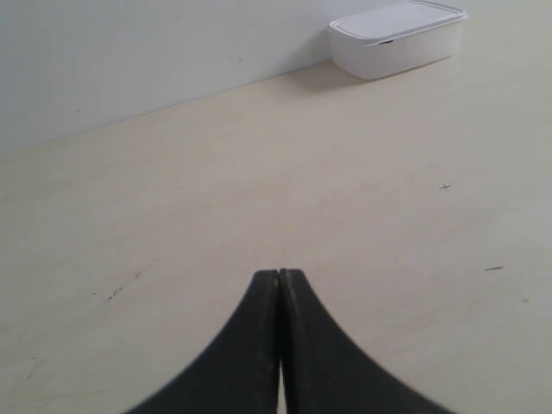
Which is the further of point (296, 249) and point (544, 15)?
point (544, 15)

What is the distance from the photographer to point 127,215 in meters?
0.453

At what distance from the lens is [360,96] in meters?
0.601

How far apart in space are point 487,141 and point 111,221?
41.2 centimetres

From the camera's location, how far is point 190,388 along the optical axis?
6.4cm

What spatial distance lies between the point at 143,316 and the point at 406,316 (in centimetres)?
20.1

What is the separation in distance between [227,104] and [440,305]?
1.447 feet

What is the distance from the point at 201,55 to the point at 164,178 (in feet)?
0.772

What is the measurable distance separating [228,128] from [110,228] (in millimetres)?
214

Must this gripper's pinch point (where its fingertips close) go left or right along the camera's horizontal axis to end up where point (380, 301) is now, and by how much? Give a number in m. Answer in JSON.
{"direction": "right", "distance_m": 0.077}

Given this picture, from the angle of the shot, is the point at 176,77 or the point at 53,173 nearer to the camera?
the point at 53,173

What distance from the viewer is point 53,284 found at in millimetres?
385

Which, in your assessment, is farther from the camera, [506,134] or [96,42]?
[96,42]

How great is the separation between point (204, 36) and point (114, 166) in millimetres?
236

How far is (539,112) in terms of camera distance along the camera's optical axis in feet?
1.627

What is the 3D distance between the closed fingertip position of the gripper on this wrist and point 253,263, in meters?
0.251

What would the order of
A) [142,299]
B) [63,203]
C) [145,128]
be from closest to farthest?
1. [142,299]
2. [63,203]
3. [145,128]

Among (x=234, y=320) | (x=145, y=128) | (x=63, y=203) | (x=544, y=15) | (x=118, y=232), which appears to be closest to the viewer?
(x=234, y=320)

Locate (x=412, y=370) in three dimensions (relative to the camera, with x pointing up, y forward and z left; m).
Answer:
(-0.116, 0.271, -0.088)

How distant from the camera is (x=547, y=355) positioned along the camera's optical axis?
0.266 m

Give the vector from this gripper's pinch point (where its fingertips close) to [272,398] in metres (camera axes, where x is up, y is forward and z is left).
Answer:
(0.001, -0.057, 0.002)

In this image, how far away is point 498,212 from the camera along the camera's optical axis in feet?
1.223

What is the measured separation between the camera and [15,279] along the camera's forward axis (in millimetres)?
398

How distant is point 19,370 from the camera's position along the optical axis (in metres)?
0.316

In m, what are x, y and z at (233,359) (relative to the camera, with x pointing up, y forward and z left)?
(-0.030, 0.074, 0.007)

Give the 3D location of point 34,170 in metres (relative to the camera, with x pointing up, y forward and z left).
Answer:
(0.023, 0.565, 0.317)

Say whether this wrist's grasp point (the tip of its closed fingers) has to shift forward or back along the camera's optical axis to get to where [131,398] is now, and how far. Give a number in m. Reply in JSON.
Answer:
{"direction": "forward", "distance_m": 0.165}
